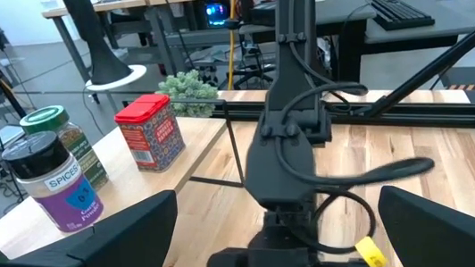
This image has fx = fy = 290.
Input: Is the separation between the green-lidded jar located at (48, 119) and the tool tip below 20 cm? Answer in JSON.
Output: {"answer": false}
